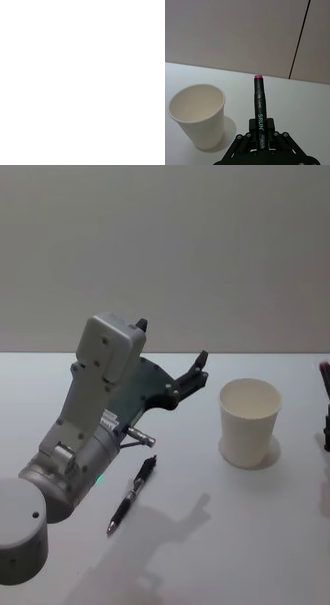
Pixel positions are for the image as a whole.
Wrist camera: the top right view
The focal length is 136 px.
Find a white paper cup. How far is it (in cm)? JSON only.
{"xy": [197, 115], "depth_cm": 27.7}
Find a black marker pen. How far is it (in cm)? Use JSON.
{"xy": [259, 99], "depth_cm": 16.4}
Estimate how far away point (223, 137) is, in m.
0.300
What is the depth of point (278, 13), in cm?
34.7
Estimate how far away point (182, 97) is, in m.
0.241
